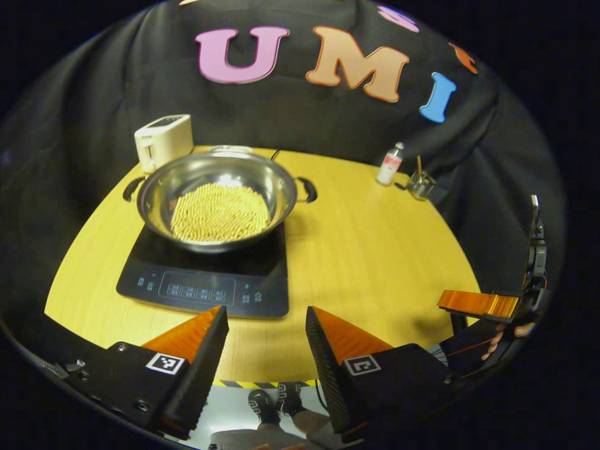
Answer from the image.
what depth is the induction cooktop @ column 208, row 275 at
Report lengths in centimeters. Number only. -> 26
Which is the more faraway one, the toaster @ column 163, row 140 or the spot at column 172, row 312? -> toaster @ column 163, row 140
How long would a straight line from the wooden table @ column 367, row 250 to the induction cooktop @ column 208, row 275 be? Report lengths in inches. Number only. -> 12
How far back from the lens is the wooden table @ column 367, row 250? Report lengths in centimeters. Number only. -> 41
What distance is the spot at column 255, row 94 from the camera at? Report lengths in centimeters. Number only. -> 50
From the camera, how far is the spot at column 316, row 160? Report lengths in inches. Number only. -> 26
